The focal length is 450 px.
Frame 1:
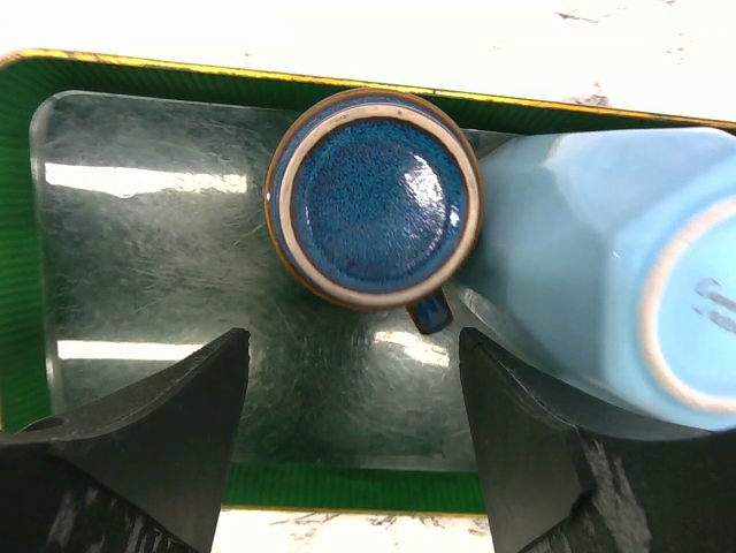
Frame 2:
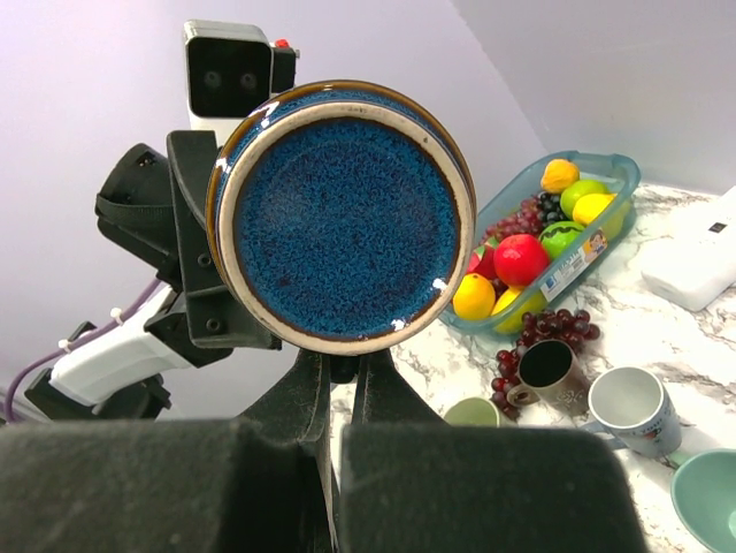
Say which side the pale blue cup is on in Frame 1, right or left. right
